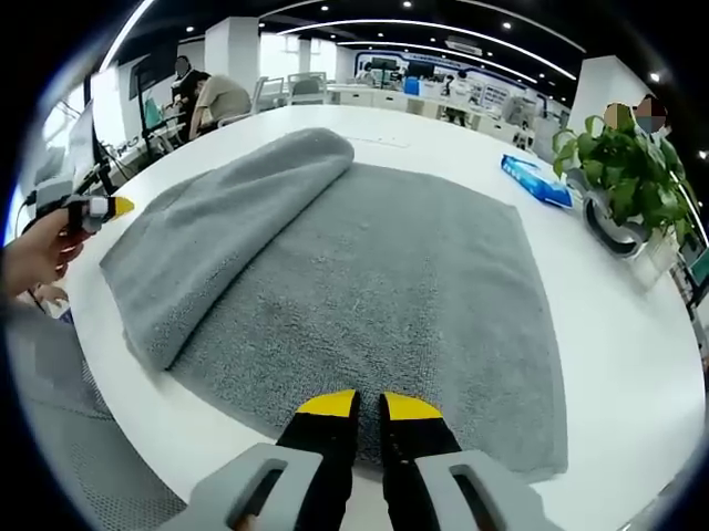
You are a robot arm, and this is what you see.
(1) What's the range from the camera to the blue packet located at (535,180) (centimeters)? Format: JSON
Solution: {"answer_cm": 33.3}
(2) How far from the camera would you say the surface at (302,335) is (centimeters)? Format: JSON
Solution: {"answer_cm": 13.5}
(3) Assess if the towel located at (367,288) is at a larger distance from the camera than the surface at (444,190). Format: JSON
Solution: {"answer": false}
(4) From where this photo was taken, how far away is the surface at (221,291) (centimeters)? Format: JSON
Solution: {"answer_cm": 14.4}
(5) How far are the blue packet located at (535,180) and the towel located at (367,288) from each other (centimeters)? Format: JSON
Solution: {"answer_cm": 42.4}
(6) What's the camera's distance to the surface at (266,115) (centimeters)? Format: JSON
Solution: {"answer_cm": 70.5}
